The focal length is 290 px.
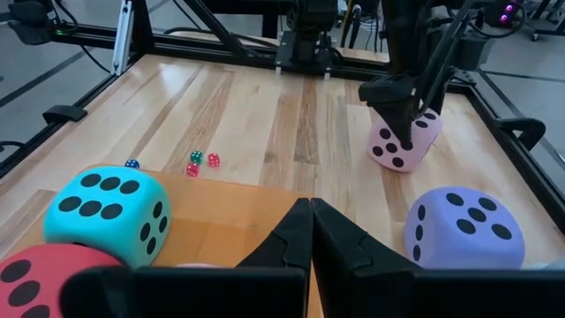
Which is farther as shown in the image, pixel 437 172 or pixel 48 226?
pixel 437 172

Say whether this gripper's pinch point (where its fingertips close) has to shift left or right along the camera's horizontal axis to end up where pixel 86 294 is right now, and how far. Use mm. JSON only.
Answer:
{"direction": "left", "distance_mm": 35}

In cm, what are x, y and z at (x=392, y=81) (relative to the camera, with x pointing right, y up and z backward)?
(12.2, 8.7, -31.8)

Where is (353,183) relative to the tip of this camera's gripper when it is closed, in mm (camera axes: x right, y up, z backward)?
(89, -15, -297)

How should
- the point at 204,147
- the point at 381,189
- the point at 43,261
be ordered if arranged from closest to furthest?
1. the point at 43,261
2. the point at 381,189
3. the point at 204,147

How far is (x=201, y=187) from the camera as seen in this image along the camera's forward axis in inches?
12.75

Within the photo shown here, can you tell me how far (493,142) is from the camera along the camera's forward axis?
0.504m

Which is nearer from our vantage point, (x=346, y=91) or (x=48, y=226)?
(x=48, y=226)

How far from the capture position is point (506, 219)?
274 millimetres

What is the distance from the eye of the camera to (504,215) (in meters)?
0.278

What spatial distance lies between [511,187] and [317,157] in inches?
11.54

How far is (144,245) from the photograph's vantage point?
10.57 inches

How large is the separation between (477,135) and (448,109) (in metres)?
0.086

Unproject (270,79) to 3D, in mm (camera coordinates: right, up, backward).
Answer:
(-27, 171, -610)

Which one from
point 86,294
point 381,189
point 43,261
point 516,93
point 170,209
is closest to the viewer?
point 86,294

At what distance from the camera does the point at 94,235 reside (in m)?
0.232

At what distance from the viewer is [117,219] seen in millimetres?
242

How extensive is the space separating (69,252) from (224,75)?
465 mm

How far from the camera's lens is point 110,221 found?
240mm

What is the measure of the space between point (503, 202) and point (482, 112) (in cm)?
23.7

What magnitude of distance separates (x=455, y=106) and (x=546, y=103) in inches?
102.60

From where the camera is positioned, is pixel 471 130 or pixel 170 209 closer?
pixel 170 209

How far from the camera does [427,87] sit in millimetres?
345

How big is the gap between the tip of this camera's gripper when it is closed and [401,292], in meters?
0.071

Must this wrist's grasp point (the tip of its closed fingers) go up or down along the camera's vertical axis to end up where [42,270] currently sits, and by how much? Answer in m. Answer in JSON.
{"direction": "down", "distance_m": 0.061}

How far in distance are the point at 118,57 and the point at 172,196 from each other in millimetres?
398

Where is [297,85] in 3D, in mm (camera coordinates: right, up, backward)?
(29, 155, -600)
